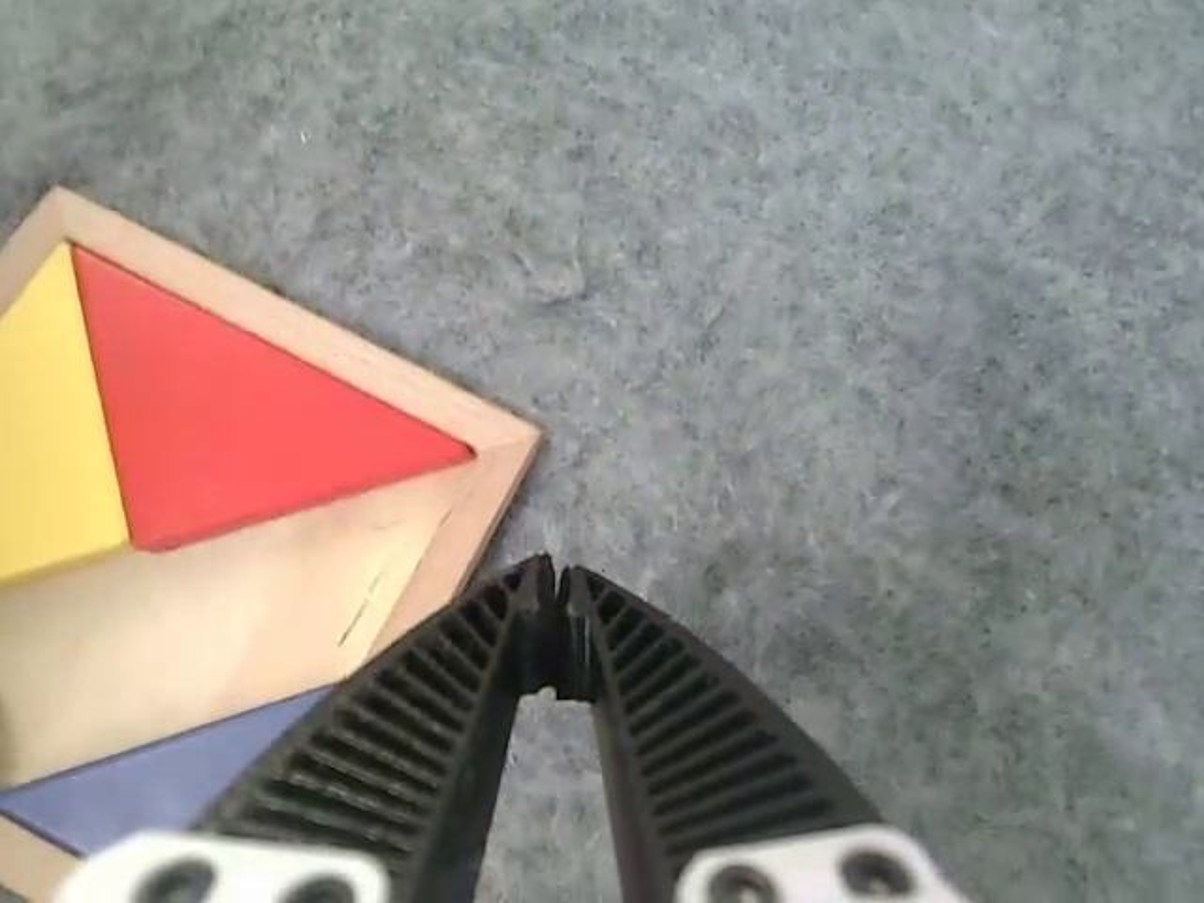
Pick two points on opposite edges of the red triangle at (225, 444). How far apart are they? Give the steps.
Actual size ≈ 4.6 cm
Endpoints: (174, 545), (275, 346)
Size in the image = √((275 − 174)² + (545 − 346)²) = 223 px
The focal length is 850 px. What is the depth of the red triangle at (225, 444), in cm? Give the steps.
Distance = focal length × actual size ÷ size in the image = 850 × 4.6 ÷ 223 = 17.5 cm
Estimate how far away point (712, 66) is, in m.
0.218
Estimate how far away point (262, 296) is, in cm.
18.4
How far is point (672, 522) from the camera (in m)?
0.188
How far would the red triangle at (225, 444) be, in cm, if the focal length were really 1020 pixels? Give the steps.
Distance = focal length × actual size ÷ size in the image = 1020 × 4.6 ÷ 223 = 21.0 cm
